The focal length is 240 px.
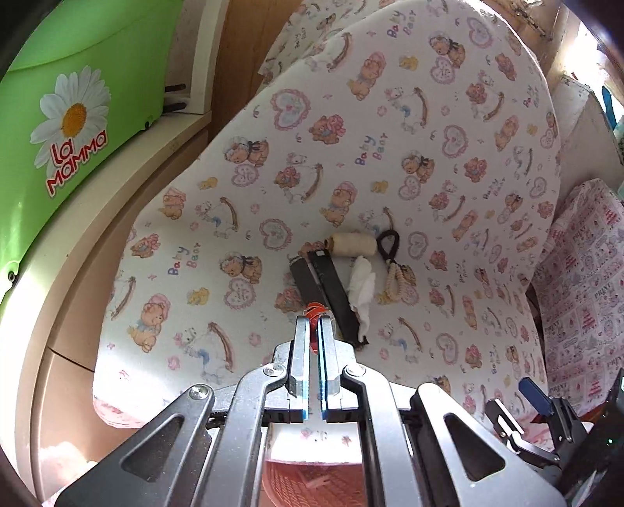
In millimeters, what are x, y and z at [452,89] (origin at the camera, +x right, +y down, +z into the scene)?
(134, -161, 152)

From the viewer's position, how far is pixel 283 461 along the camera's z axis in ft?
0.40

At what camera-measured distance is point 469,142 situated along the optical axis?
0.607 feet

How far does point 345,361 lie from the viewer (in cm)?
8.6

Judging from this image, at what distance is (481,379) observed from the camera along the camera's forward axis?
19.2 centimetres

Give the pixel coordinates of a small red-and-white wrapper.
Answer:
[315,309]

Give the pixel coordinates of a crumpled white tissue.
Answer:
(362, 282)

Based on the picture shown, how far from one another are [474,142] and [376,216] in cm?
14.1

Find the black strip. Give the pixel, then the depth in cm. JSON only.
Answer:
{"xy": [332, 296], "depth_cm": 20.5}

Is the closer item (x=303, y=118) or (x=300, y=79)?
(x=300, y=79)

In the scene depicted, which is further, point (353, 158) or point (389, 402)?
point (353, 158)

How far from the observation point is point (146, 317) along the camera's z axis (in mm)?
151

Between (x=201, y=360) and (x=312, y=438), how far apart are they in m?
0.10

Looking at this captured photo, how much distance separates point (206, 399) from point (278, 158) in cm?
19.2

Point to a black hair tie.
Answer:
(387, 243)

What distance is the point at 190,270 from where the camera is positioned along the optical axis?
0.615 ft

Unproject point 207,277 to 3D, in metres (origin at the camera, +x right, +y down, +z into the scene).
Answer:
(-0.087, 0.014, 0.189)

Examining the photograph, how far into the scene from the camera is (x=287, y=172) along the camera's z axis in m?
0.21

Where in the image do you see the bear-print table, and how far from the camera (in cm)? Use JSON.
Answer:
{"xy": [272, 164], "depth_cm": 20.1}

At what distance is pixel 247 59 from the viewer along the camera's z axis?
0.37m

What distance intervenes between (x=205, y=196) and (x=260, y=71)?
280 millimetres

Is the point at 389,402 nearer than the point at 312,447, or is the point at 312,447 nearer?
the point at 389,402
